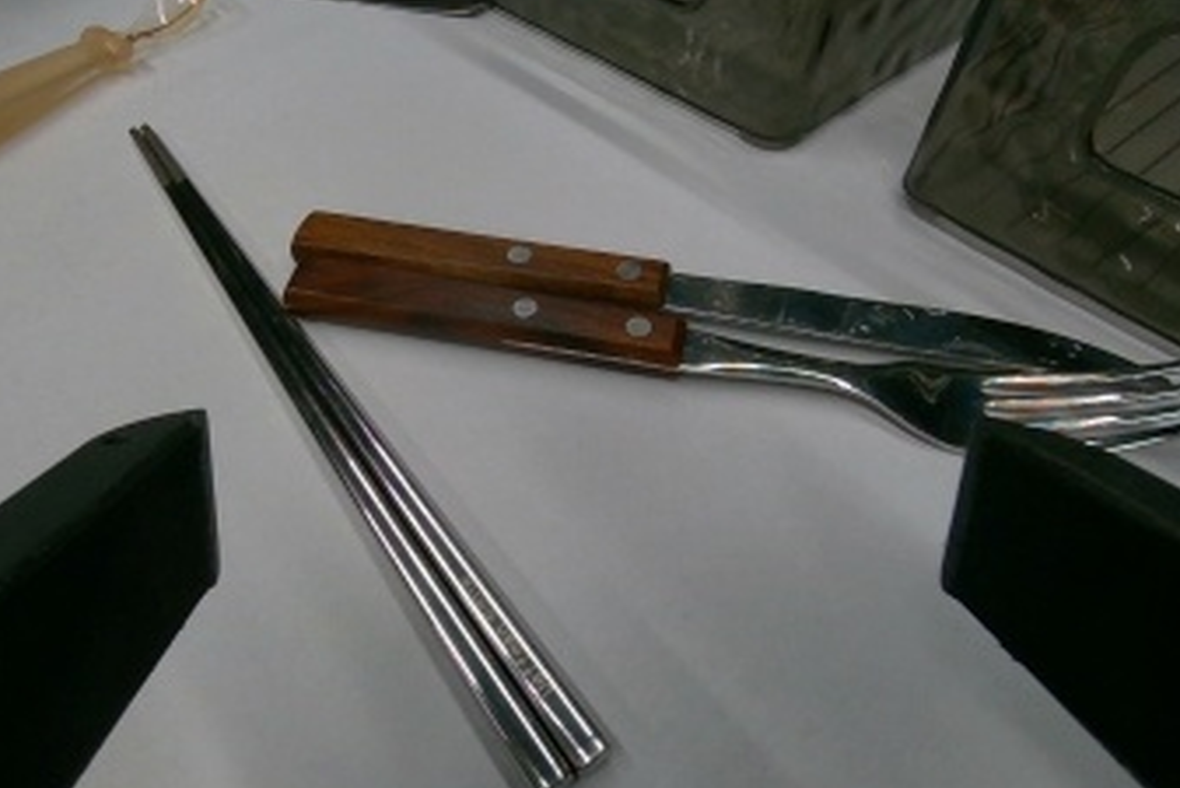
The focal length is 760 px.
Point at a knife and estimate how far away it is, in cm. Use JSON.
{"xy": [565, 271], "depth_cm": 18.4}
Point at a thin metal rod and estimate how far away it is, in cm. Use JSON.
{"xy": [344, 432], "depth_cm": 17.0}
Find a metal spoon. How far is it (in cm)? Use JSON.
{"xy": [446, 5], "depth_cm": 29.4}
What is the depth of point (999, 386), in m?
0.16
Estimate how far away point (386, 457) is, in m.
0.17
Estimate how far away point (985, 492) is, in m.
0.08
